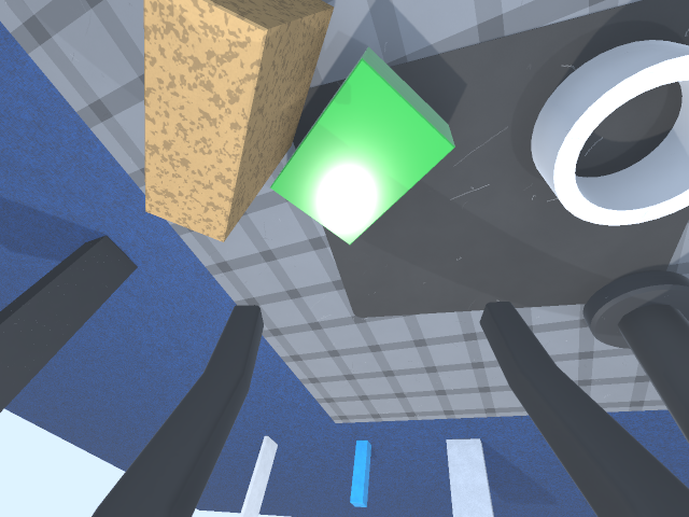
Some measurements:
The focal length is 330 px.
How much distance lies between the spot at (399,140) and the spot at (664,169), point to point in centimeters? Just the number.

17.9

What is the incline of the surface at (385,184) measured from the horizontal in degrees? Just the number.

0

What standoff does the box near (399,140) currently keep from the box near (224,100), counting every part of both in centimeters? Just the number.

0.4

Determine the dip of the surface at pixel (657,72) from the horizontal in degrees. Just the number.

0

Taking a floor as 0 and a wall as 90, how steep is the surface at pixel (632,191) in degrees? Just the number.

90

